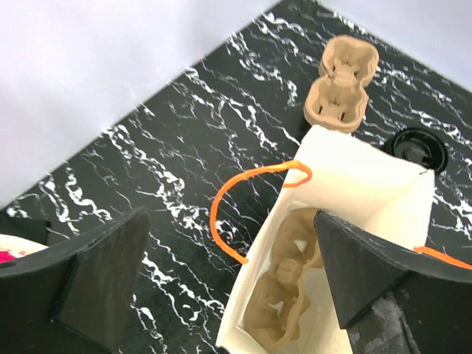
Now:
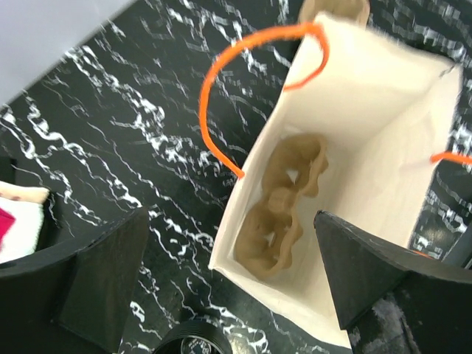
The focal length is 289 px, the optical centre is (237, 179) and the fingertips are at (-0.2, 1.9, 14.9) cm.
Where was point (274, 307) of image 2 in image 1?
out of view
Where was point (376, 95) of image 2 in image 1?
[368, 184]
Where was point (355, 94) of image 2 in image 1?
[351, 182]
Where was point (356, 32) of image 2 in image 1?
[345, 139]
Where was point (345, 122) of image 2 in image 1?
[346, 202]
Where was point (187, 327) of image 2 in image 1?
out of view
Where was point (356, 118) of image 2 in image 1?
[355, 200]
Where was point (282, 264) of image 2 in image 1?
[290, 336]
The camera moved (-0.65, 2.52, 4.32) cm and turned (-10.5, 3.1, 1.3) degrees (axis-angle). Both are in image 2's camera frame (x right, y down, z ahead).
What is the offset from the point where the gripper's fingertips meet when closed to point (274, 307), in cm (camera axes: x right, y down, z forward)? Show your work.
Match in image 1: out of view, so can't triangulate
Depth by eye ~ 18.8 cm
Right of the camera = (x - centre x) * depth / focal length = (274 - 237) * 18.8 / 289 = 2.4 cm
Down from the camera = (y - centre y) * depth / focal length = (307 - 179) * 18.8 / 289 = 8.3 cm
From the fingertips = (right, down, depth) - fingertips = (2.4, 8.3, 18.8) - (-0.2, 1.9, 14.9) = (2.6, 6.4, 3.9) cm
Between the fingers? no
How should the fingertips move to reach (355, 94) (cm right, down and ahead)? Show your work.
Match in image 1: (351, 182)
Lens distortion: small
Corrected for the turn = (351, 182) rotated by (10.5, -3.1, -1.3) degrees = (334, 127)
Shift in y = 127 - 94 = 33 px
Pixels from centre = 127 - 179 = -52 px
Depth = (focal length * move down - pixels from centre * move ahead) / shift = (289 * 2.52 - (-52) * 4.32) / 33 = (728.28 - (-224.64)) / 33 = 952.92 / 33 = 28.9 cm
Right of the camera ~ 12.0 cm
Down from the camera ~ -8.7 cm
From the fingertips = (right, down, depth) - fingertips = (12.0, -8.7, 28.9) - (-0.2, 1.9, 14.9) = (12.2, -10.6, 14.0) cm
Between the fingers? no
